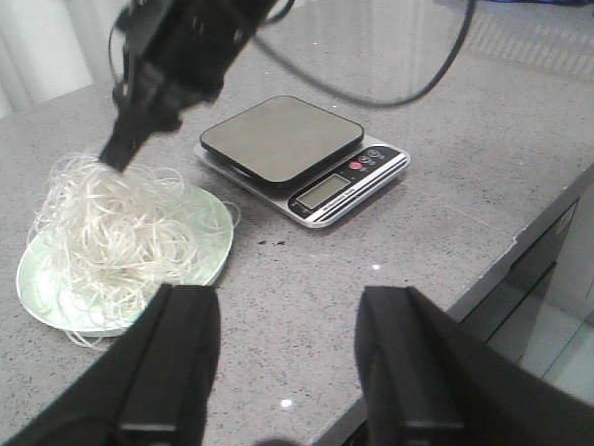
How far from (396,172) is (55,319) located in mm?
325

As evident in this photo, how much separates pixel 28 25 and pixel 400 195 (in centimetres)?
56.7

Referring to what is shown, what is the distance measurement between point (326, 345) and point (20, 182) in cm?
41.1

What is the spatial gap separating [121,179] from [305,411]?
22.0 centimetres

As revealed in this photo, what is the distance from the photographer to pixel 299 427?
316mm

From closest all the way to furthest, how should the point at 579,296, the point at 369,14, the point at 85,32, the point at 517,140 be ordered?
the point at 517,140 → the point at 85,32 → the point at 369,14 → the point at 579,296

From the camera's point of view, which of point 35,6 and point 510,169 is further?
point 35,6

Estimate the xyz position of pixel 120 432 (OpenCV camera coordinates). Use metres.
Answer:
(-0.026, 0.031, 0.073)

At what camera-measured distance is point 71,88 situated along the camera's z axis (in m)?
0.74

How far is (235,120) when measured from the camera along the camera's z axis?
548mm

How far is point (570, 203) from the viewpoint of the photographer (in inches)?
19.60

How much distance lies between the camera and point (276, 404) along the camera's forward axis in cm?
32.9

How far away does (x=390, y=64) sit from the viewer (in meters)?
0.72

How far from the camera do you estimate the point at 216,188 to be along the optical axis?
1.685 ft

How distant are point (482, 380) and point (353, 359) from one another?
0.28m

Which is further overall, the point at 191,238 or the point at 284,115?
the point at 284,115

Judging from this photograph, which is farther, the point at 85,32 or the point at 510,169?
the point at 85,32

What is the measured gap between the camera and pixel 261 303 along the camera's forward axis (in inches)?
15.51

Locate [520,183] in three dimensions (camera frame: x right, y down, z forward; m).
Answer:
(0.218, -0.039, 0.484)

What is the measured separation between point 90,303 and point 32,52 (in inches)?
19.11

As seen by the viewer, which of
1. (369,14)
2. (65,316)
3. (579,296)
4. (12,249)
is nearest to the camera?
(65,316)

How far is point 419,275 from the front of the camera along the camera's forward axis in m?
0.40

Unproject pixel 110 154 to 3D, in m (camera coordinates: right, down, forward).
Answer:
(-0.129, -0.047, 0.337)
